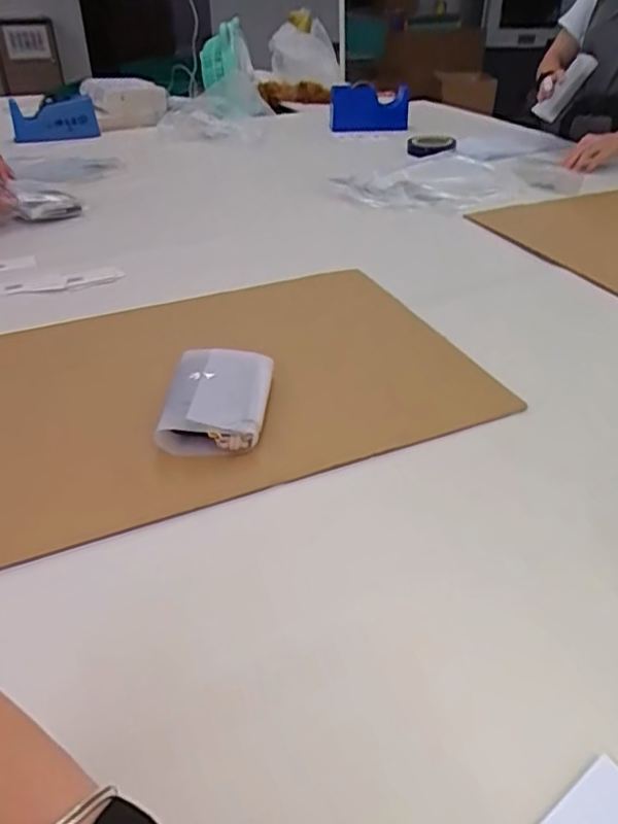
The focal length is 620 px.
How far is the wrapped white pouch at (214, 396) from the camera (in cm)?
60.6
